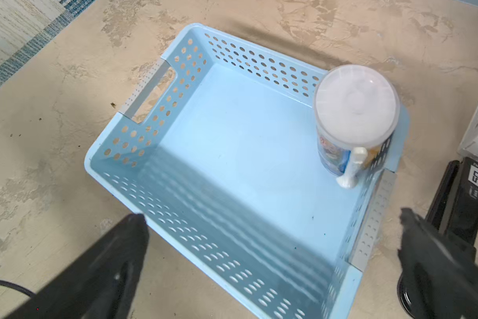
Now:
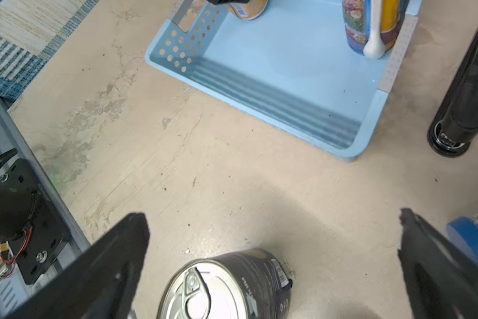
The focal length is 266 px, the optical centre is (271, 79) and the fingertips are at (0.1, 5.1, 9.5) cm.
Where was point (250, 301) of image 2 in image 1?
out of view
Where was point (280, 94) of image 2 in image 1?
[242, 210]
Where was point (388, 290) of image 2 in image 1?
out of view
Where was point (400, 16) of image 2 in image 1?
[378, 162]
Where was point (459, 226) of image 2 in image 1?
out of view
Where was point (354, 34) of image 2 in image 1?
[328, 163]
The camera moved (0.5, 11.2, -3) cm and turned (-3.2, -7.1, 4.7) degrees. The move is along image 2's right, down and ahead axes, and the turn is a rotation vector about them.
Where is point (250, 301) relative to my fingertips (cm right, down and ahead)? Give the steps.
Same point in image 1: out of view, so can't triangulate
Estimated depth ≈ 18.8 cm
Right of the camera ≈ -1.5 cm
Down from the camera ≈ 14.7 cm
Offset = (right, down, depth) - fingertips = (-1.5, 14.7, 18.8) - (0.1, 5.1, 9.5) = (-1.6, 9.6, 9.3) cm
Is that point where the fingertips would close? no
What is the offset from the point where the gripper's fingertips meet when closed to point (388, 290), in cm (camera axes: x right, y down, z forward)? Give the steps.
Same point in image 1: out of view, so can't triangulate
Estimated depth ≈ 24.5 cm
Right of the camera ≈ 10.8 cm
Down from the camera ≈ 18.1 cm
Offset = (right, down, depth) - fingertips = (10.8, 18.1, 24.5) - (0.1, 5.1, 9.5) = (10.7, 13.0, 15.0) cm
Is that point where the fingertips would close? no
